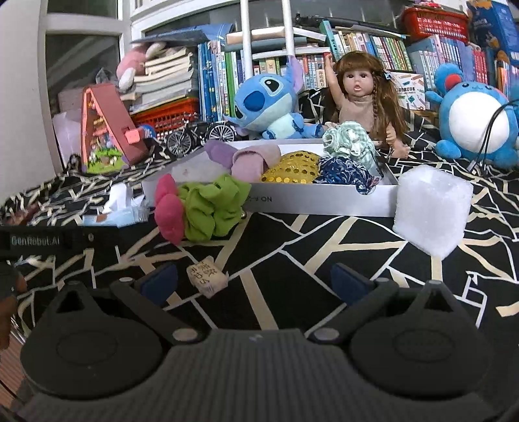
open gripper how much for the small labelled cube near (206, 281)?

I'd say 2.4 cm.

